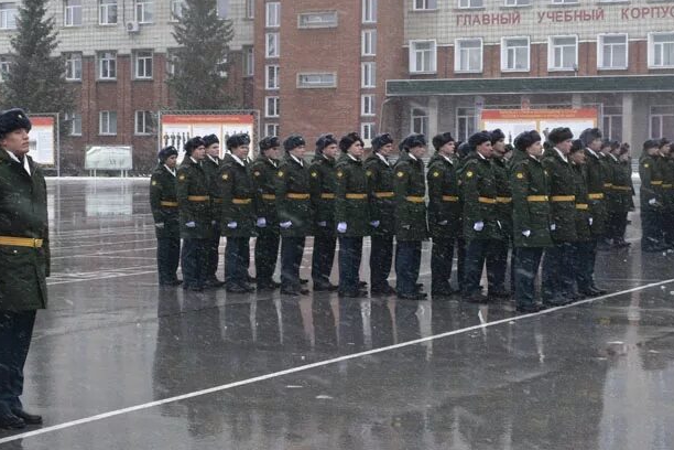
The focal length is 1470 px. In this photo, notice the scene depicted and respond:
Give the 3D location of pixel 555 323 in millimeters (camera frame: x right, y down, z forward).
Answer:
(2217, 1001, 15049)

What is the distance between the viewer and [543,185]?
52.8ft

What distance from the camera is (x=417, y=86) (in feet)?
214

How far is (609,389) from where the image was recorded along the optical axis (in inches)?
439

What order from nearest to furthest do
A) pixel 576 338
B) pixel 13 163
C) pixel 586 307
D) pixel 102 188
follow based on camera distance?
pixel 13 163
pixel 576 338
pixel 586 307
pixel 102 188

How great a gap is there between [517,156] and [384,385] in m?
5.75

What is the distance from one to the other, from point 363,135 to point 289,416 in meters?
55.2

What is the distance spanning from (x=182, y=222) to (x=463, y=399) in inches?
315

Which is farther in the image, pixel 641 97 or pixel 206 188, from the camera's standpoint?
pixel 641 97

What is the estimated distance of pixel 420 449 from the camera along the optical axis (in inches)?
353

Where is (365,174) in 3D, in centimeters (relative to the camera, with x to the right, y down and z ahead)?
(34, -60, 1771)

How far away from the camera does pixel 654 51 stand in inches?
2425

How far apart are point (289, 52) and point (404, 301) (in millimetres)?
50973

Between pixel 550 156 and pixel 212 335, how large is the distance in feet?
16.0

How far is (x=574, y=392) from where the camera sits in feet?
36.2

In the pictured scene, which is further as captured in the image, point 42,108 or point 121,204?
point 42,108

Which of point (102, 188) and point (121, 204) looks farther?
point (102, 188)

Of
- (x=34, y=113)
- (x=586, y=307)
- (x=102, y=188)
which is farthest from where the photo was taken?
(x=34, y=113)

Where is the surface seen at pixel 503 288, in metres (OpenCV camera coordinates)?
(1.96, 0.75, 17.41)

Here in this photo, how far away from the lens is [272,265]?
18.9 metres

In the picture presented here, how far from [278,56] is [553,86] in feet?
44.7

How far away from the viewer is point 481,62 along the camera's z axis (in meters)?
65.0

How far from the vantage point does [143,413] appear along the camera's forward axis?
1004cm
